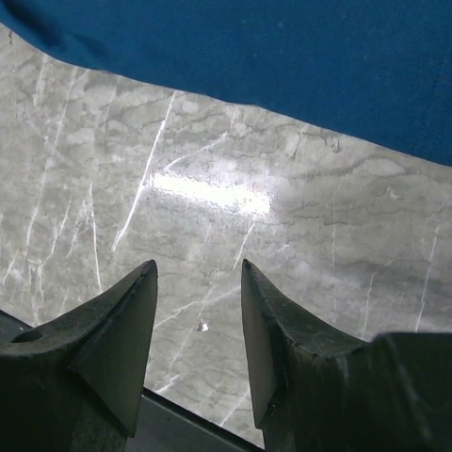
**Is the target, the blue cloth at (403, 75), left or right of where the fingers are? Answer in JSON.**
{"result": "right"}

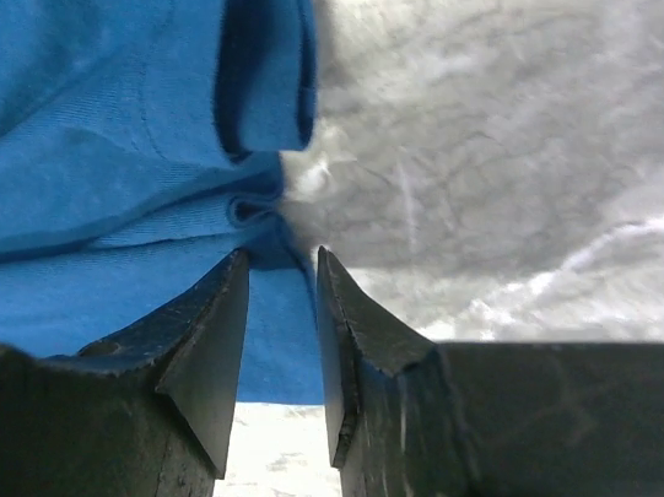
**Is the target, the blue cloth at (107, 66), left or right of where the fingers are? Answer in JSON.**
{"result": "left"}

